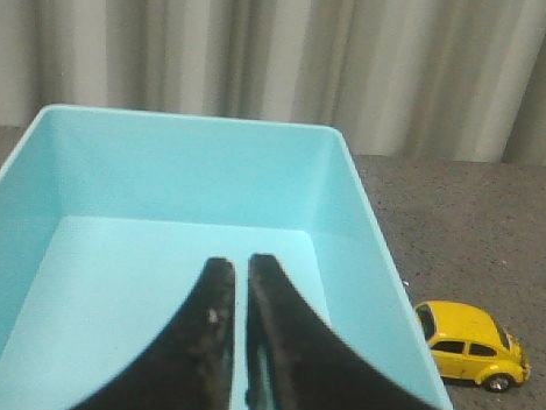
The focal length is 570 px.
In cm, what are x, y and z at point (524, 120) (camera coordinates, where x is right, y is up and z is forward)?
(29.3, 10.0, 68.9)

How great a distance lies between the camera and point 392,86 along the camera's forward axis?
25.21 inches

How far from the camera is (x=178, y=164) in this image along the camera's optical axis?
47.3 cm

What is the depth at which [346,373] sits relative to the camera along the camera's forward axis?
0.236 feet

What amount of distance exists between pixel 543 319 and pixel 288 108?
322 millimetres

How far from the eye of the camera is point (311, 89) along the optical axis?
2.124 feet

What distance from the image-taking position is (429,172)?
665 mm

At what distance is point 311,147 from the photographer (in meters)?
0.474

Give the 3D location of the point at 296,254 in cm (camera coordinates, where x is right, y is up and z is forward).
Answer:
(1.9, -4.1, 49.1)

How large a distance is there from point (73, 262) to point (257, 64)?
1.025 ft

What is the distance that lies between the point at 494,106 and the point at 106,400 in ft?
2.223

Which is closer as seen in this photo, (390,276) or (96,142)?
(390,276)

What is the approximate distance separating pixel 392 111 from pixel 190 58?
0.236 metres

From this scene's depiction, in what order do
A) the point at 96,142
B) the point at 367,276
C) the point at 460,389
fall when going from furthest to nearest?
the point at 96,142
the point at 460,389
the point at 367,276

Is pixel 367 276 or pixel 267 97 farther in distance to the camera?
pixel 267 97

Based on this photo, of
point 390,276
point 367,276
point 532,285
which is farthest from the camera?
point 532,285

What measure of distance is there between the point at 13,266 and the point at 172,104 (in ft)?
1.030

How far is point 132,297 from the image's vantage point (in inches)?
16.71

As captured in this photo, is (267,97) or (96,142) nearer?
(96,142)

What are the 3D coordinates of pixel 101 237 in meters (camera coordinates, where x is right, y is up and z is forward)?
(-0.143, -0.027, 0.476)

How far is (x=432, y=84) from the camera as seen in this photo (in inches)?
25.93

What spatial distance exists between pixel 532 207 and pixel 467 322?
0.275 m

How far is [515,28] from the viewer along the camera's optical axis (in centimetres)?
62.5
